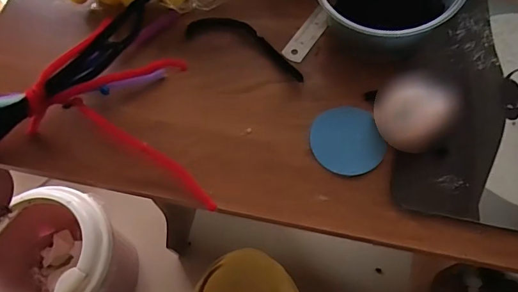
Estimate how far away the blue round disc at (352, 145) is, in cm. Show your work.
Endpoints: (309, 145), (387, 145)
Actual size ≈ 6.0 cm
Apparent size = 387 − 309 = 78 px
Focal length ≈ 410 px
Distance = focal length × actual size / apparent size = 410 × 6.0 / 78 = 31.5 cm
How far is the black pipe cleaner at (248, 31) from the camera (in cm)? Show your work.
Endpoints: (185, 31), (303, 76)
Actual size ≈ 11.0 cm
Apparent size = √((303 − 185)² + (76 − 31)²) = 126 px
Distance = focal length × actual size / apparent size = 410 × 11.0 / 126 = 35.8 cm
